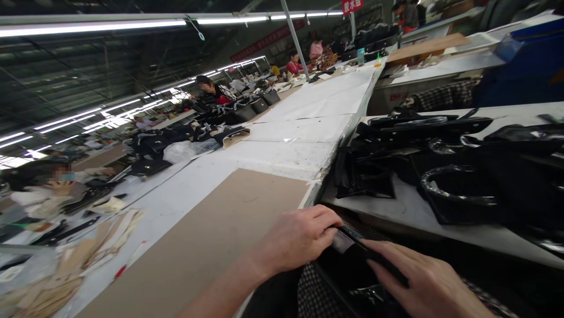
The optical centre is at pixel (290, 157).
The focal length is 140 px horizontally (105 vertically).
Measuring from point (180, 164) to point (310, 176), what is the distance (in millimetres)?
1031

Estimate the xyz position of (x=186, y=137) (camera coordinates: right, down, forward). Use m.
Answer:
(-0.890, -0.223, 1.174)

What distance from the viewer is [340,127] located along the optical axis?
0.718 meters

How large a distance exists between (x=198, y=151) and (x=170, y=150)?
0.533 feet

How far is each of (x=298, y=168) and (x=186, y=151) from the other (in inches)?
35.18

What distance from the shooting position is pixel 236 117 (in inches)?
55.00

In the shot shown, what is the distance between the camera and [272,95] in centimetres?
163.8

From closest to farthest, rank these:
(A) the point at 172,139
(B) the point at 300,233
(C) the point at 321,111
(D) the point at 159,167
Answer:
1. (B) the point at 300,233
2. (C) the point at 321,111
3. (D) the point at 159,167
4. (A) the point at 172,139

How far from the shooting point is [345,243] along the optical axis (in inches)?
8.95

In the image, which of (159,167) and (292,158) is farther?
(159,167)

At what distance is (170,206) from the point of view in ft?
2.097

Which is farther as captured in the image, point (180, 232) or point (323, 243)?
point (180, 232)

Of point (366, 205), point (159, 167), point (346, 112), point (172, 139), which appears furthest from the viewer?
point (172, 139)

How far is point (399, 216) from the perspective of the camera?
0.420m

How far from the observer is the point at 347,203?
50.0 cm

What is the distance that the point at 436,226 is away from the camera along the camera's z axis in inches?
14.70

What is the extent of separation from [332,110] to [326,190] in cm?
72.5

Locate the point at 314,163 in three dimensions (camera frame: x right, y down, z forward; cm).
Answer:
(9.7, 3.6, 56.5)

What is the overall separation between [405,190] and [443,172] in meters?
0.135

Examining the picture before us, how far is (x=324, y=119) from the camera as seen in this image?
2.876ft

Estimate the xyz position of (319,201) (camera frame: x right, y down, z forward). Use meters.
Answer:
(0.117, 0.235, 0.551)

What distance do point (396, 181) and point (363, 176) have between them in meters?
0.111
